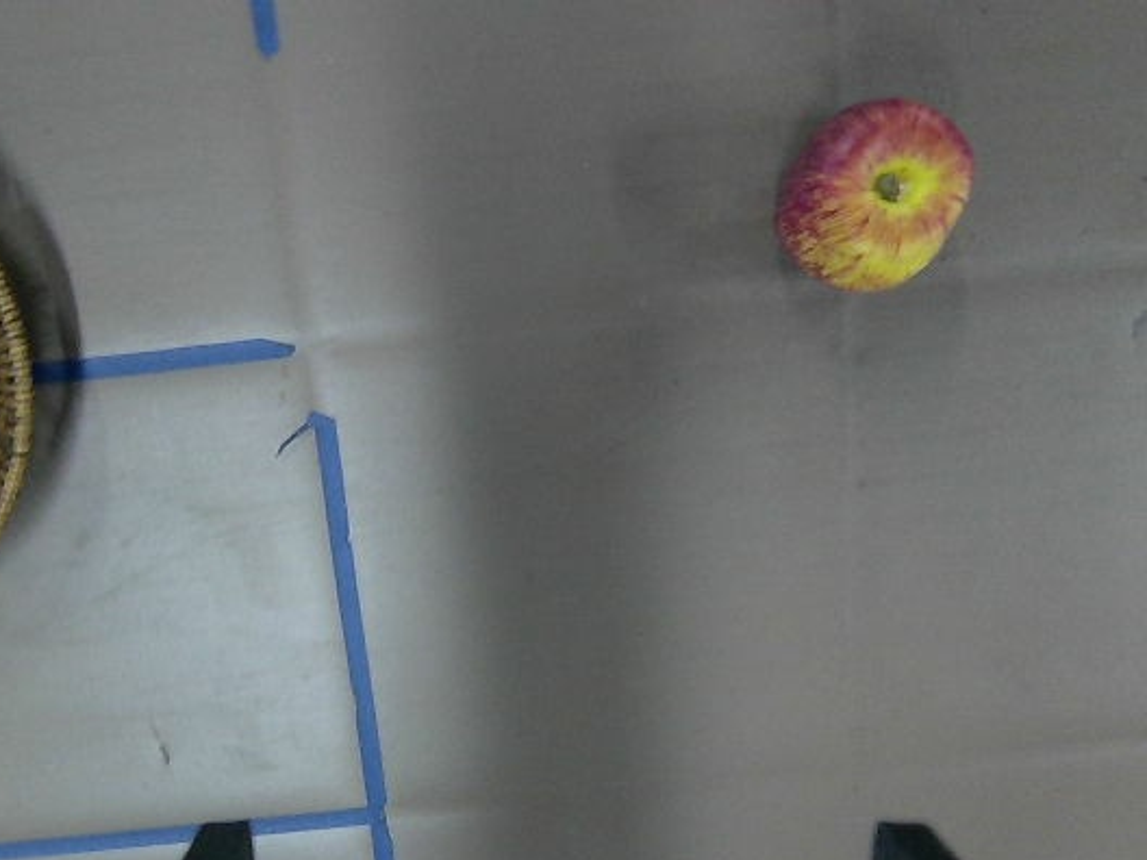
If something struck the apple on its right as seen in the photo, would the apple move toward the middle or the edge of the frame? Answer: the middle
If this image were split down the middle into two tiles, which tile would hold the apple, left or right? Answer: right
